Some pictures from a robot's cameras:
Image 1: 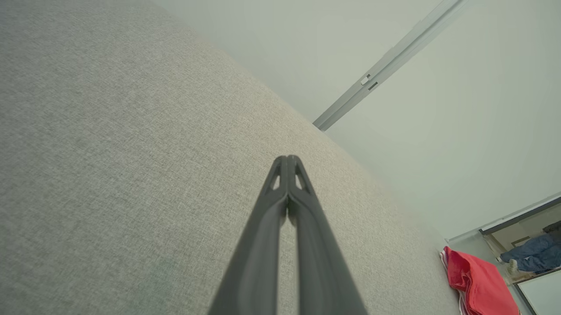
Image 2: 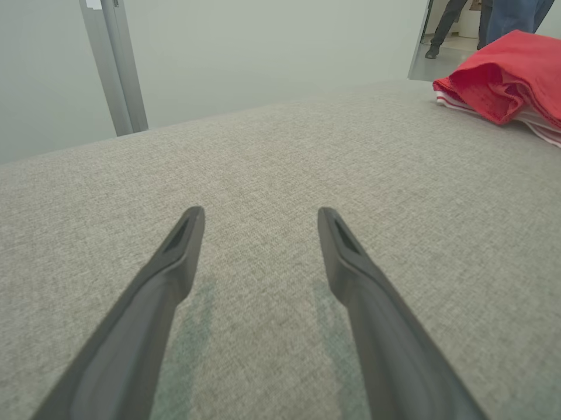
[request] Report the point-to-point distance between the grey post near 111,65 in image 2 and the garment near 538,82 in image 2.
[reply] 60.0 cm
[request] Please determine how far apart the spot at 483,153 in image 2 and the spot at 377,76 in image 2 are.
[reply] 86.8 cm
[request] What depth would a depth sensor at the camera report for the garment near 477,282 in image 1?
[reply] 40.0 cm
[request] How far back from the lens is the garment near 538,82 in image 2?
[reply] 26.7 cm
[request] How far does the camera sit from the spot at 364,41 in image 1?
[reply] 64.8 cm
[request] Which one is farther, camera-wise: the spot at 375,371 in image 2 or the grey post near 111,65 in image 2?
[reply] the grey post near 111,65 in image 2
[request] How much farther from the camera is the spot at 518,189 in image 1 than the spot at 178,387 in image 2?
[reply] 80.0 cm
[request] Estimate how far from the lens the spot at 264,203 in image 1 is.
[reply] 7.6 cm
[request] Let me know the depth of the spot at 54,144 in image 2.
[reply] 46.7 cm
